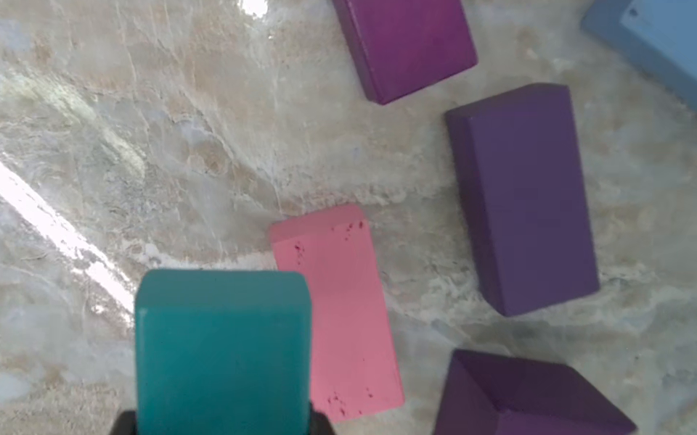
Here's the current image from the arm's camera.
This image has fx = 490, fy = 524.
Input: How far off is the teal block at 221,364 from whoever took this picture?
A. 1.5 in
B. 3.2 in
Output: B
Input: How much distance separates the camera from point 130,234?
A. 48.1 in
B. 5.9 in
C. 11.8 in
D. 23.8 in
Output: B
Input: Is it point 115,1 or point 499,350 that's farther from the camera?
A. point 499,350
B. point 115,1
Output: A
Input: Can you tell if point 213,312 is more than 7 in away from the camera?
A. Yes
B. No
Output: B
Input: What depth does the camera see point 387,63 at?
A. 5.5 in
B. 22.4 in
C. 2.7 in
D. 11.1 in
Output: A
